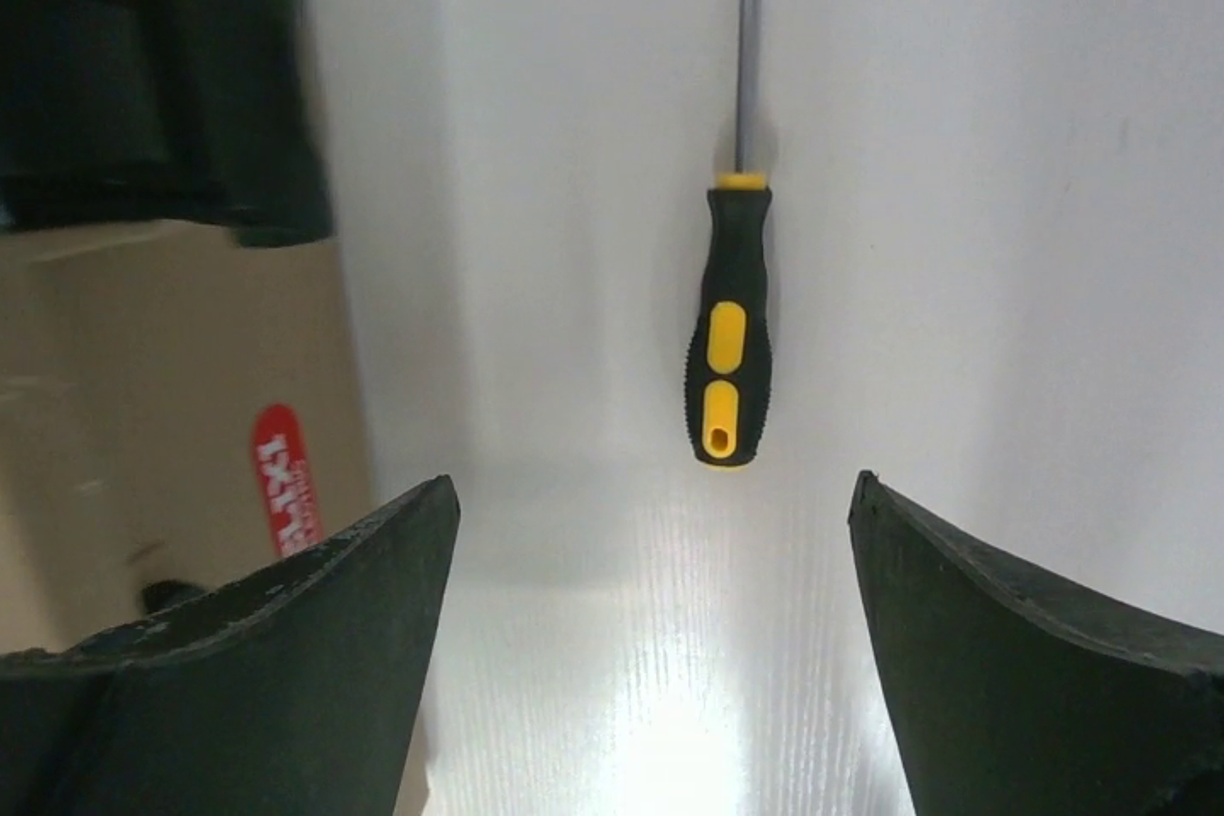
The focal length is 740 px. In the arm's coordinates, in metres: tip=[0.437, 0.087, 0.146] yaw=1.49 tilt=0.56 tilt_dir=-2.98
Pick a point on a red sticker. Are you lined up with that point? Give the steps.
Red sticker: at (283, 481)
Going straight down, the gripper lands at: (700, 350)
Gap right in the picture ~ -0.132 m
Gap up in the picture ~ -0.038 m
Picture right, in the arm's axes = (cos(yaw), sin(yaw)) = (cos(1.49), sin(1.49)) = (0.081, 0.997)
Picture up, in the arm's axes = (-sin(yaw), cos(yaw)) = (-0.997, 0.081)
Move = gap right * picture right + gap up * picture up = -0.132 * (0.081, 0.997) + (-0.038) * (-0.997, 0.081) = (0.027, -0.135) m
New position = tip + move = (0.437, 0.087) + (0.027, -0.135) = (0.464, -0.048) m
Distance to move = sqrt(0.027**2 + (-0.135)**2) = 0.138 m
Lined up (within 0.02 m)? 0.138 >= 0.02, so no
